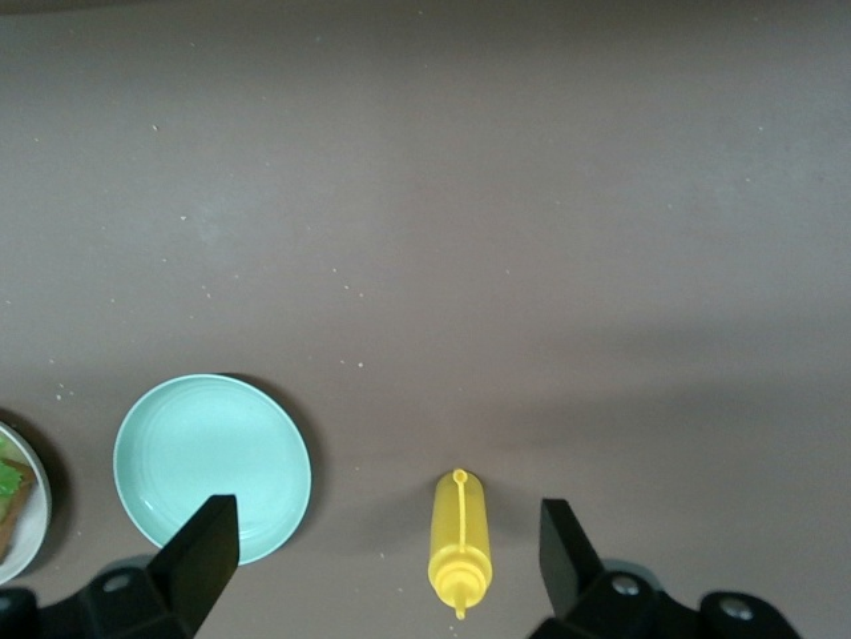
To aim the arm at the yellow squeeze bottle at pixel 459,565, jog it 4cm to the right and 14cm down.
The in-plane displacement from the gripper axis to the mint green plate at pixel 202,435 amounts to 22cm to the left and 10cm down.
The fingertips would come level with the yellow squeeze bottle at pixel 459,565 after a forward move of 20cm.
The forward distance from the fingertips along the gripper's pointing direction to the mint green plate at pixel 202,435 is 35cm.
